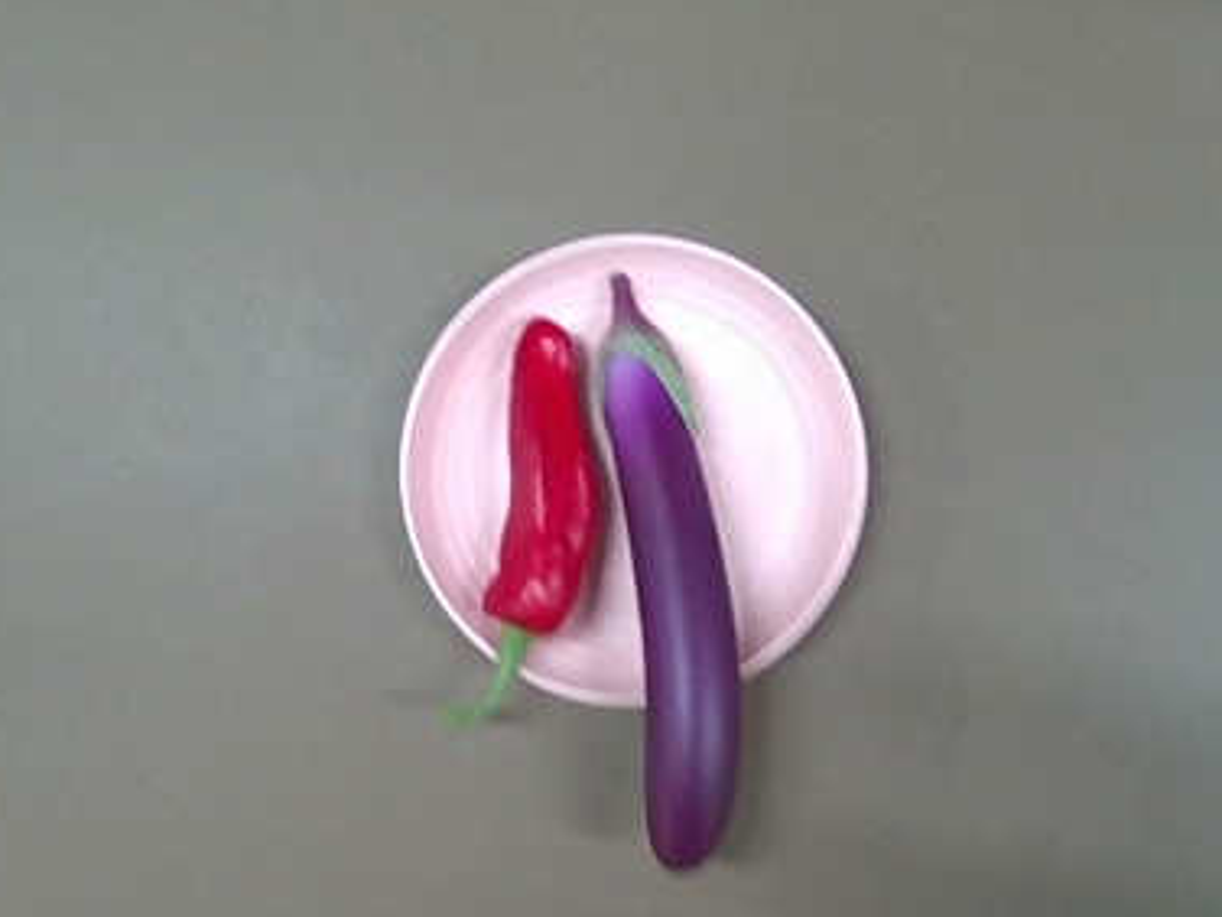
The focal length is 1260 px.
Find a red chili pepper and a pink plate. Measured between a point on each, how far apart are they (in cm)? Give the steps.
Red chili pepper: pixel (554, 505), depth ≈ 52.6 cm
Pink plate: pixel (784, 440), depth ≈ 54.6 cm
Difference across the image ≈ 10.4 cm
Depth difference = 54.6 - 52.6 = 2.0 cm
Straight-line distance = √(difference across the image² + depth difference²) = √(10.4² + 2.0²) = 10.6 cm
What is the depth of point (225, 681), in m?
0.583
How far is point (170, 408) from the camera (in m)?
0.576
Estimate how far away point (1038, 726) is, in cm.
55.3
